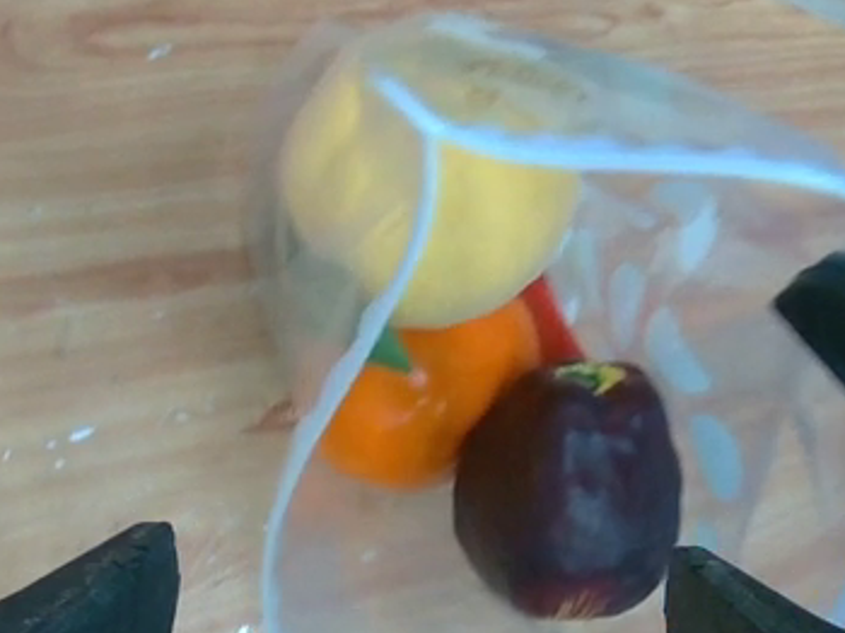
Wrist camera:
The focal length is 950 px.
the dark purple fruit lateral offset from jaws: Right by 0.043 meters.
fingers to the dark purple fruit forward along the approach axis: 0.086 meters.
